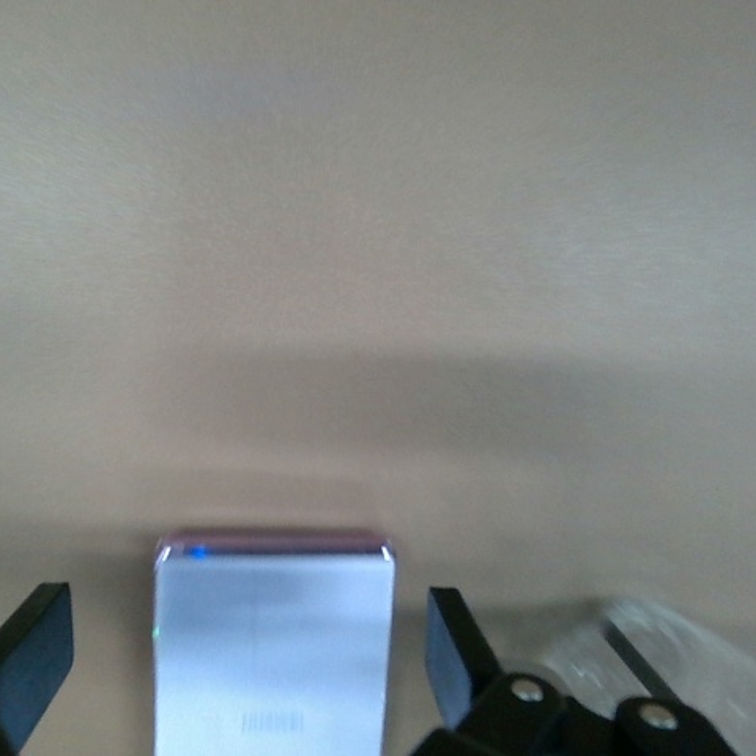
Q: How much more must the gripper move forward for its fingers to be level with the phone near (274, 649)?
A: 2.7 cm
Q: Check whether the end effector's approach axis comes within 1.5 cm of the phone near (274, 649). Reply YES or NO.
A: NO
